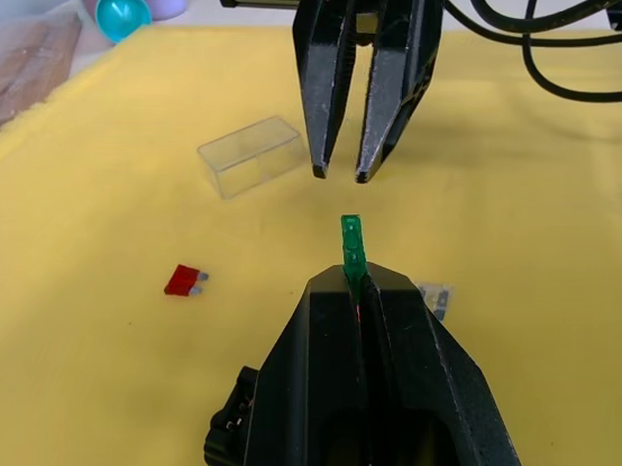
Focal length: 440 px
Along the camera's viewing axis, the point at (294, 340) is 3 in out.
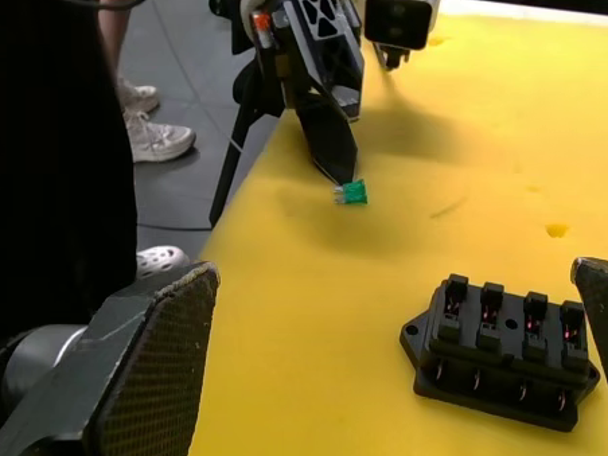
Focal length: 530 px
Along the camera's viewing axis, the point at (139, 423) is 3 in out.
